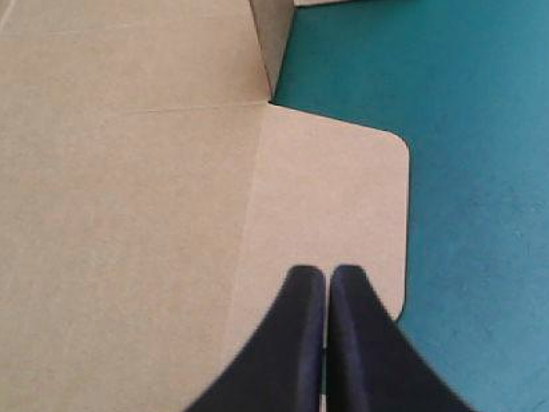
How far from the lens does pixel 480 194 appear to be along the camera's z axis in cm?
37.5

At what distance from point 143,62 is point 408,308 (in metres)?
0.286

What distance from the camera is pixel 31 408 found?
1.315 ft

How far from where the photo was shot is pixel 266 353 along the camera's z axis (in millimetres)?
90

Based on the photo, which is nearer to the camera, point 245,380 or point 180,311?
point 245,380

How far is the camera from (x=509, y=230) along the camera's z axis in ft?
1.179

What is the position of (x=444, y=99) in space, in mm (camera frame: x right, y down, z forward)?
(109, -68, 413)

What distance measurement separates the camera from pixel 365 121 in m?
0.424

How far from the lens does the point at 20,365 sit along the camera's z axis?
1.365 feet

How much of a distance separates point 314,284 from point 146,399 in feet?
0.972

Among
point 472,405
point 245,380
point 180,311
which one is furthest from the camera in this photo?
point 180,311

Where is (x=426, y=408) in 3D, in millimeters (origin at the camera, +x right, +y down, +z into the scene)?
(17, 23, 77)

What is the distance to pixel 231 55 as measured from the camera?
0.489 m

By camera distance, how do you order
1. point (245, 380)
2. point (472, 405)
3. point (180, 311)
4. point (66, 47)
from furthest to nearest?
point (66, 47), point (180, 311), point (472, 405), point (245, 380)

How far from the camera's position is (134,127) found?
48.2 centimetres

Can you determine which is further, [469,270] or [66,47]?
[66,47]

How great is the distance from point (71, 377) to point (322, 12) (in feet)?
0.975

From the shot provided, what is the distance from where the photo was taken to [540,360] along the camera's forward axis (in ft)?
1.066

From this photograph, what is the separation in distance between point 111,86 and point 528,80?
305 mm

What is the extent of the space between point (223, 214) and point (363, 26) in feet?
0.562

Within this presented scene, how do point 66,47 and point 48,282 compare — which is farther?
point 66,47

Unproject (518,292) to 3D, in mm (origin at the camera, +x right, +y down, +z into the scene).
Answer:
(127, 45, 343)

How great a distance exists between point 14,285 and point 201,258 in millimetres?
128
